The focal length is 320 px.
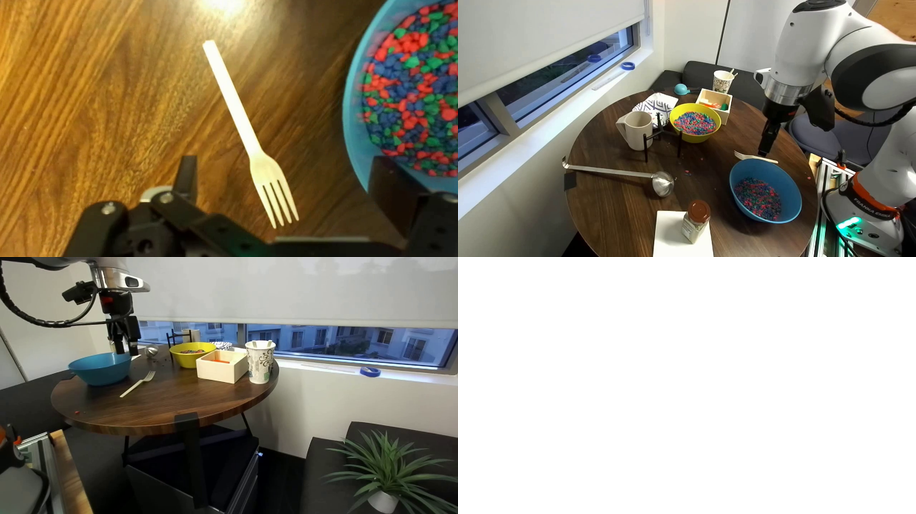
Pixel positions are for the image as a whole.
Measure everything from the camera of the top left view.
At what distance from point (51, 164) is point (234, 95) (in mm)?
171

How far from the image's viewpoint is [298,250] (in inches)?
3.56

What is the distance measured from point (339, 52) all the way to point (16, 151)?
0.278 metres

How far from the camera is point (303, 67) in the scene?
23.9 cm

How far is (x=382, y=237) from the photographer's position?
26.6 cm

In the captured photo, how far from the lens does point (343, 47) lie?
23.3 cm

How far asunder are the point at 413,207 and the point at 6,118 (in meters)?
0.299

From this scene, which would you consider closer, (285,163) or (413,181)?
(413,181)

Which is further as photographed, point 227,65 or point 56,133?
point 56,133

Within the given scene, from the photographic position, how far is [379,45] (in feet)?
0.709

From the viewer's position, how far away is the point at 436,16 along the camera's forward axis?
0.209 meters

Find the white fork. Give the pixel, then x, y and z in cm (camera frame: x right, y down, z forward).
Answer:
(241, 121), at (1.0, -0.6, 25.0)

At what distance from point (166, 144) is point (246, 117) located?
0.228ft

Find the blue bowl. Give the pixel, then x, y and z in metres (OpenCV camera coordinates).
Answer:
(354, 105), at (0.079, -0.015, 0.205)

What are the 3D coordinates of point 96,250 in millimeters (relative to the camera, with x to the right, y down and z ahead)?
(-37, 34, 87)

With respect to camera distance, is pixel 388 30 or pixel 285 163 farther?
pixel 285 163

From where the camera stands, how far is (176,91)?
0.251m

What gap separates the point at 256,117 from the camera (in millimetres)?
251

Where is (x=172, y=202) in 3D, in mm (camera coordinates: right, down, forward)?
(-20, 26, 112)
